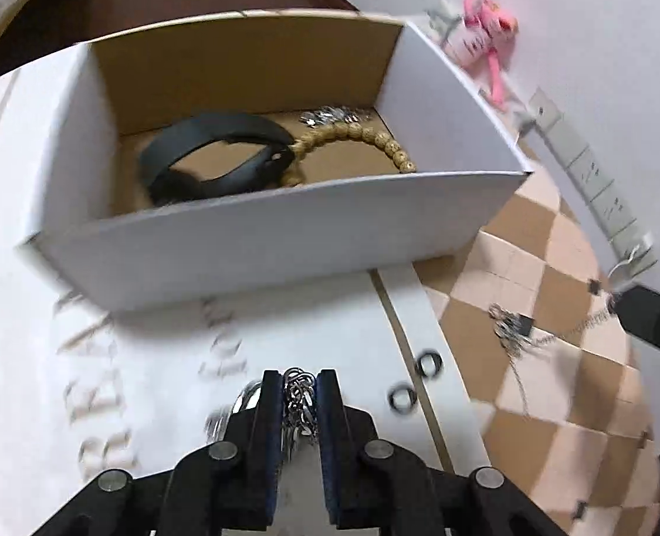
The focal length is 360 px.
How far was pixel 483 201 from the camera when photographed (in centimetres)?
13.8

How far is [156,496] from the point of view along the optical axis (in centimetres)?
6.1

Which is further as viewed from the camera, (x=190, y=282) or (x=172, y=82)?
(x=172, y=82)

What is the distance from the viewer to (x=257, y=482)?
67 millimetres

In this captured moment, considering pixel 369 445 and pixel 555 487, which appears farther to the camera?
pixel 555 487

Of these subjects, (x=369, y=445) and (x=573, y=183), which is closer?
(x=369, y=445)

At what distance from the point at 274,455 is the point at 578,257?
24.1 cm

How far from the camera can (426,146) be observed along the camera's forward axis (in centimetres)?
19.0

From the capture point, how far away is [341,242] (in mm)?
131

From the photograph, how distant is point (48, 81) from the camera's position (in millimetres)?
199

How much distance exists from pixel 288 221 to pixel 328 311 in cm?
6.5

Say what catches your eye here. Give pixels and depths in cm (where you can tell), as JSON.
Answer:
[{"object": "silver curb chain", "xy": [297, 404]}, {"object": "white cardboard box", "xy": [294, 239], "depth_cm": 11.8}, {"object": "wooden bead bracelet", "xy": [369, 137]}, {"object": "black band", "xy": [211, 158]}]

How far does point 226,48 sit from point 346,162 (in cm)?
9.2

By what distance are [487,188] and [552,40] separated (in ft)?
2.450

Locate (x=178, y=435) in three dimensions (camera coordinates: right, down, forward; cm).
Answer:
(-5.9, 6.6, 12.3)

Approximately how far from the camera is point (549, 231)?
21.7cm

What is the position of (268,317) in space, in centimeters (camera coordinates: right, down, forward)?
(-2.6, 2.1, 15.3)

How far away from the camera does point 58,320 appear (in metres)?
0.130
